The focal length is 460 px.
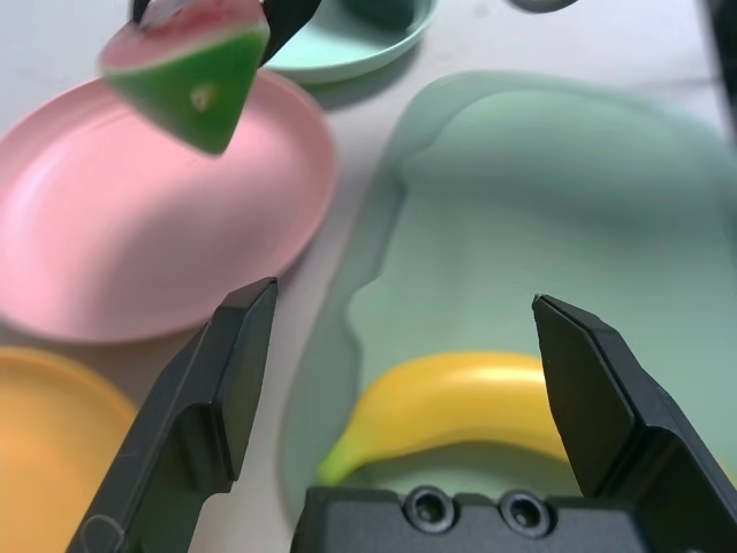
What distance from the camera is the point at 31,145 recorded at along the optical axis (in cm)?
27.7

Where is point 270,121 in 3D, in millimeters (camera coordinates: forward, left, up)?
(289, 62, 100)

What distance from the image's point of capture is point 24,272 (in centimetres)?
24.0

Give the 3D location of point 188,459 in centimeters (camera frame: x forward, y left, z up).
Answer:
(8.1, 3.2, -3.2)

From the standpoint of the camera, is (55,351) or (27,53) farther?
(27,53)

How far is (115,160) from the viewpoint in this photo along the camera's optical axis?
286 millimetres

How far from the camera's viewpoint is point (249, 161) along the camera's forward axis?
0.908ft

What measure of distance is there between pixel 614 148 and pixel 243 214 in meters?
0.229

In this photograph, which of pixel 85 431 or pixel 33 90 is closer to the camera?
pixel 85 431

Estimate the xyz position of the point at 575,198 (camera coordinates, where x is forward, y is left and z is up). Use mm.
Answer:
(262, -120, 46)

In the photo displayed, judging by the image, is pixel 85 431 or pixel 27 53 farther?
pixel 27 53

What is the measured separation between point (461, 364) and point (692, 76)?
0.958 ft

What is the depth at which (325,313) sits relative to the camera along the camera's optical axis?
230mm

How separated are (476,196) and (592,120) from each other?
0.104 m

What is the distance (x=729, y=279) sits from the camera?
22.6cm

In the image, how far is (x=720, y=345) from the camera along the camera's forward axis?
20.9 cm

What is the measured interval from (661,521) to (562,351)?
0.127 ft

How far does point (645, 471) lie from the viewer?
8.1 cm

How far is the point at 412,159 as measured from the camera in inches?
11.16

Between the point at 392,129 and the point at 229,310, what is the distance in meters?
0.227

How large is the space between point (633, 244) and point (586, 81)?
141mm
